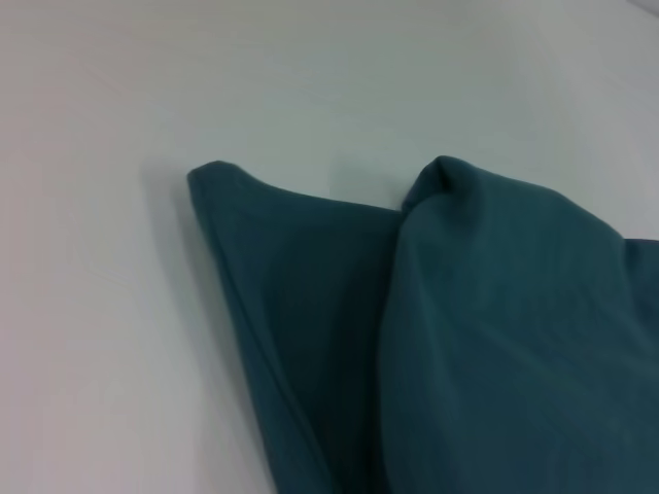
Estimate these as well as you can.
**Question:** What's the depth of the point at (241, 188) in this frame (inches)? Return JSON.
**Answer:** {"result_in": 11.1}

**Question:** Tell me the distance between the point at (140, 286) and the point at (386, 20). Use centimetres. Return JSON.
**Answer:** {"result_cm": 36.5}

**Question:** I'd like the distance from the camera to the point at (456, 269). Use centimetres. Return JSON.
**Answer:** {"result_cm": 27.5}

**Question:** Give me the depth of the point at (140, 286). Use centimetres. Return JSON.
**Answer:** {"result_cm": 23.1}

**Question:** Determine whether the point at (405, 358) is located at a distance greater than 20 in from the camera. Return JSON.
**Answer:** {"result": false}

